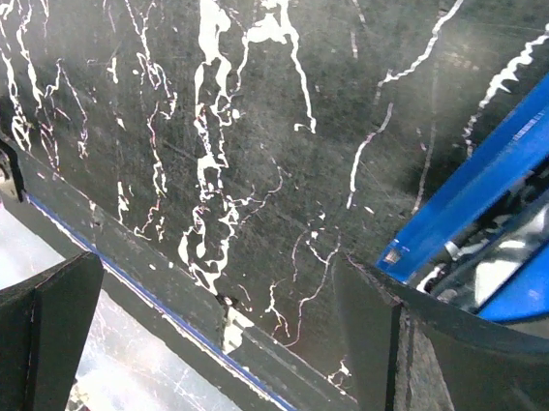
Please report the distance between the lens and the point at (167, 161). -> 25.9 centimetres
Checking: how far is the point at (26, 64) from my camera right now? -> 29.6 centimetres
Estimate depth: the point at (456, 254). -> 16.1 centimetres
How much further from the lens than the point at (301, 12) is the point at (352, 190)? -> 2.7 centimetres
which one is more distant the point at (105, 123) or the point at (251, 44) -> the point at (105, 123)
